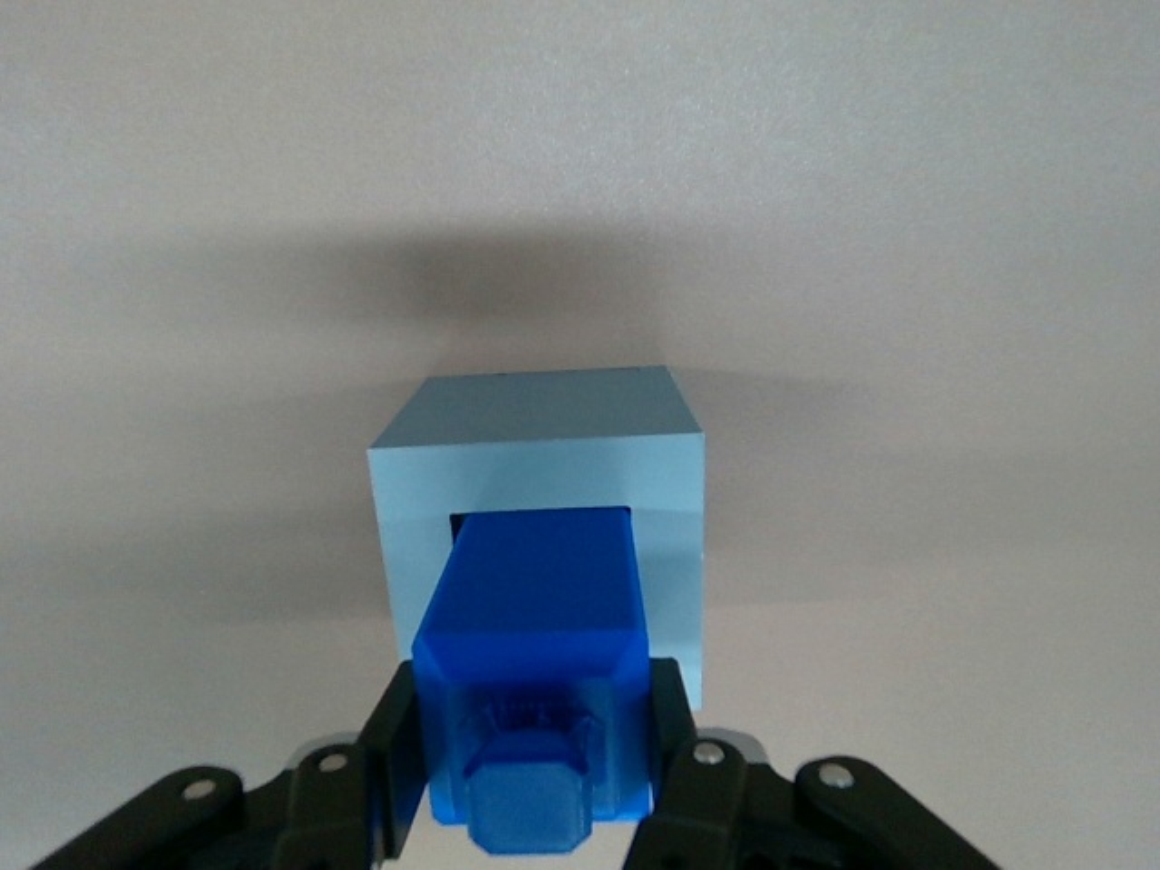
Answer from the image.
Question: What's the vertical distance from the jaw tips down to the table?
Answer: ~12.2 cm.

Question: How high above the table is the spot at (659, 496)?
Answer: ~7.8 cm.

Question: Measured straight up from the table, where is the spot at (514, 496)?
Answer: ~7.8 cm.

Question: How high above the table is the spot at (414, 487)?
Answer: ~7.7 cm.

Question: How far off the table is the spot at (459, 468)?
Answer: ~7.8 cm.

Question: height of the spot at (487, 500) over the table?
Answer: ~7.7 cm.

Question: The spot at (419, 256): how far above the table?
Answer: ~0.0 cm.

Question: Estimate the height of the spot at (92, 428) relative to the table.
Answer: ~0.0 cm.

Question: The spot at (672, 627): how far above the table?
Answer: ~7.7 cm.

